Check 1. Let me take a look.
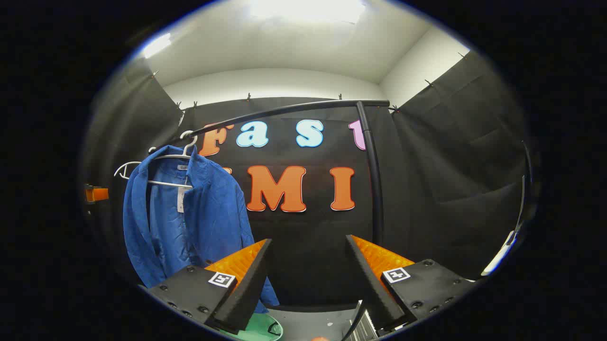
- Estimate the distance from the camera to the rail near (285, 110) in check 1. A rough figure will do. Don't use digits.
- Twenty-nine centimetres.
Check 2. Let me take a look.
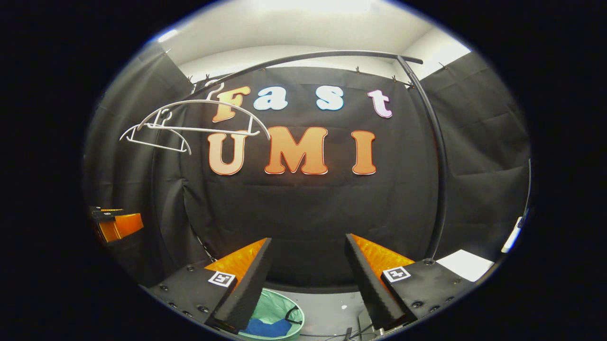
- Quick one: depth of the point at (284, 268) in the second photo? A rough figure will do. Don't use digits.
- Ninety centimetres.
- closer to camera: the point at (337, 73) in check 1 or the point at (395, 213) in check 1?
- The point at (395, 213) in check 1.
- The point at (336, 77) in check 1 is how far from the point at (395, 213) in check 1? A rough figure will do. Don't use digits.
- Three hundred seven centimetres.
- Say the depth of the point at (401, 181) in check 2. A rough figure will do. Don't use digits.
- Ninety-three centimetres.
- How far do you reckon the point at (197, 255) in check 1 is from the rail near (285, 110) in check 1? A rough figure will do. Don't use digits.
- Fifty-seven centimetres.
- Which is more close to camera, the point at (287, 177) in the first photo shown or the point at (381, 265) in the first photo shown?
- The point at (381, 265) in the first photo shown.
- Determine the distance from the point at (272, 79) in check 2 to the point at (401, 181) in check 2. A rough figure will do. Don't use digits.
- One hundred thirty-two centimetres.
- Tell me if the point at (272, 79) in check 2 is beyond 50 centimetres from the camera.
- Yep.
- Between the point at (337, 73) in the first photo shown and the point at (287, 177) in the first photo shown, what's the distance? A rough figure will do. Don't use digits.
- Three hundred eleven centimetres.
